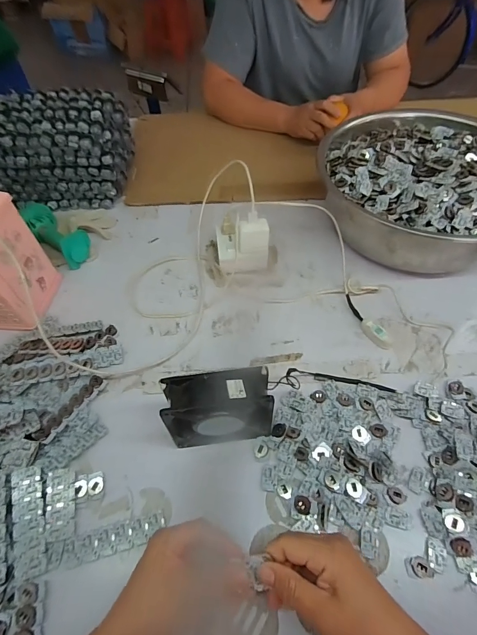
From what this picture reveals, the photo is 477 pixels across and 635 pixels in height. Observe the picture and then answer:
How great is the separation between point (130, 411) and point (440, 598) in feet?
1.33

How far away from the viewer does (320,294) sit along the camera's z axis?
586 millimetres

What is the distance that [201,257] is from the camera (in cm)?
64.6

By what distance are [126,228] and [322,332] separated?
0.44 meters

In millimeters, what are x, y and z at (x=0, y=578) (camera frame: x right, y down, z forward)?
(-240, 264, 349)

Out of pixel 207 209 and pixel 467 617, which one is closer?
pixel 467 617

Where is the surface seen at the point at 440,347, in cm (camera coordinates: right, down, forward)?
(30.3, 4.5, 52.0)

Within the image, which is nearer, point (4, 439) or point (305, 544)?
point (305, 544)

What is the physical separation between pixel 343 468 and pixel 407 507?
0.08 meters

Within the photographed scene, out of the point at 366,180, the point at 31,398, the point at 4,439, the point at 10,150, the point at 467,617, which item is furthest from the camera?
the point at 10,150

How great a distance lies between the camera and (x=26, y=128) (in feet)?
2.13

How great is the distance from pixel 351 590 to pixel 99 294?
534 mm

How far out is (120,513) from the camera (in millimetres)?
401

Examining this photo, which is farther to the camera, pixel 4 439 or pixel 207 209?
pixel 207 209

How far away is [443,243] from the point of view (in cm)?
51.0

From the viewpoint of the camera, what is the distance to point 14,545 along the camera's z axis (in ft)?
1.21

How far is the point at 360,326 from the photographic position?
545 millimetres

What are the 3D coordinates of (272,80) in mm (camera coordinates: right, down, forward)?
(93, -647, 945)

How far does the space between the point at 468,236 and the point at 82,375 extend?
59.1 centimetres

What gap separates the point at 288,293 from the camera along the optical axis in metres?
0.59

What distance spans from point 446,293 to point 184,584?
554 millimetres

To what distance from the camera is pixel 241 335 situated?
0.55 metres

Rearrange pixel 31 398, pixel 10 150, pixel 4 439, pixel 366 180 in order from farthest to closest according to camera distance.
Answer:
pixel 10 150, pixel 366 180, pixel 31 398, pixel 4 439
